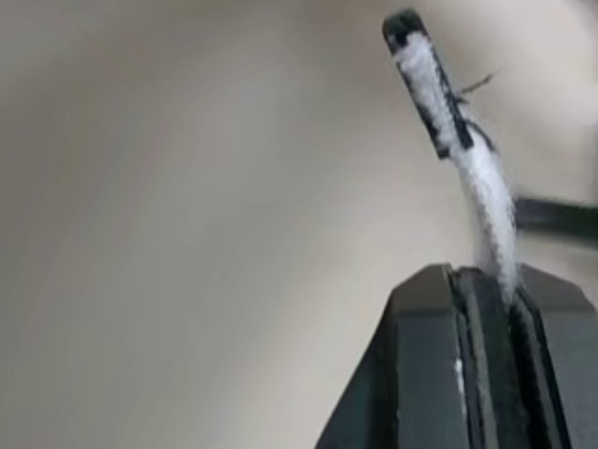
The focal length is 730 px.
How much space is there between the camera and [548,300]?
74 millimetres

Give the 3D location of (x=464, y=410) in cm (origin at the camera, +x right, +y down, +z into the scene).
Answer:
(1.5, 1.7, 6.4)

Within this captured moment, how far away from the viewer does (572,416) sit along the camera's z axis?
0.061 metres

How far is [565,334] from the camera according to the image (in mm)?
69

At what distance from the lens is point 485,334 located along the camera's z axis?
7.2cm

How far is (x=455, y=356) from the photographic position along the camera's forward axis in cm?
6.9

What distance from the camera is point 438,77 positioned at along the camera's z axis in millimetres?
96

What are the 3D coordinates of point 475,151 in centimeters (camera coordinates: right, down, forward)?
(2.2, -0.9, 9.1)

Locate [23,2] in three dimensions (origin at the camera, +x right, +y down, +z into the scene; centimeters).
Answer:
(-6.8, -5.5, 19.3)

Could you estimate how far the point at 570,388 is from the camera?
2.49 inches

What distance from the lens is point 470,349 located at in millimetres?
70

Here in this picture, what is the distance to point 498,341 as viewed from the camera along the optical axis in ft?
0.234
